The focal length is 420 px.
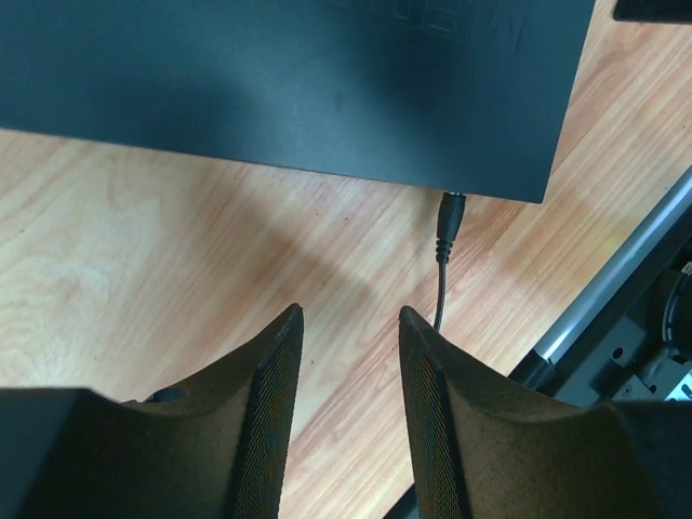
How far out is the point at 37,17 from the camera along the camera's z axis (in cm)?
9.2

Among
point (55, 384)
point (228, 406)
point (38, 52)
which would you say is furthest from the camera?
point (55, 384)

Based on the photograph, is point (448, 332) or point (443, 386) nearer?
point (443, 386)

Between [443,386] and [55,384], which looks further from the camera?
[55,384]

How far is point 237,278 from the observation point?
0.15 metres

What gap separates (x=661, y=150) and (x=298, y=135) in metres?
0.17

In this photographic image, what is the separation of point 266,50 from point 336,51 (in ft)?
0.06

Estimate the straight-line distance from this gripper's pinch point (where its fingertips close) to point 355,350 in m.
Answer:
0.03

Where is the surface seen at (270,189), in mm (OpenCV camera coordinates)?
(-28, -25, 143)

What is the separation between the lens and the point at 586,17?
132mm

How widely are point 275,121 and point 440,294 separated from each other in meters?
0.09

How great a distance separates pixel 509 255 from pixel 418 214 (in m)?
0.05

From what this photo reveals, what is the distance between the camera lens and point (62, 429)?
3.2 cm

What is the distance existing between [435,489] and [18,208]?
136mm

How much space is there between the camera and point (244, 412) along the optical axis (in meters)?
0.07

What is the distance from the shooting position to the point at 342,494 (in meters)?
0.19

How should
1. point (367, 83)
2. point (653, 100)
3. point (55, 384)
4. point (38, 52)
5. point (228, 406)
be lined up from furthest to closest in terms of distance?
point (653, 100) → point (55, 384) → point (367, 83) → point (38, 52) → point (228, 406)

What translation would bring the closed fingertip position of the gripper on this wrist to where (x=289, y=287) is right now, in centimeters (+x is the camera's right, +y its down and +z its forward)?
(-2.2, -1.1, 0.6)

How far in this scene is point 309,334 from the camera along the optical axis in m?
0.16

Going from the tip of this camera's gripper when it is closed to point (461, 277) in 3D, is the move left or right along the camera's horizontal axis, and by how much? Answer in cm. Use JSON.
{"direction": "right", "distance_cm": 4.6}

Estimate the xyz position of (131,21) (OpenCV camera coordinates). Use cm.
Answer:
(-5.2, -5.6, 9.7)

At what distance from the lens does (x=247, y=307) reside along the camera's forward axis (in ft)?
0.50

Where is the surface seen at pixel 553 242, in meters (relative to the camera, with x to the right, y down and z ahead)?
(0.088, -0.009, 0.186)

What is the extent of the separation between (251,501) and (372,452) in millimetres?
123

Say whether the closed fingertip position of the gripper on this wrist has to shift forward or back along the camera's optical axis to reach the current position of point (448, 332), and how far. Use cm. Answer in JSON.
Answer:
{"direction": "forward", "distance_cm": 3.4}

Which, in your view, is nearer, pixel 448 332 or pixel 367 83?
pixel 367 83

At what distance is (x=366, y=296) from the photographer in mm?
165
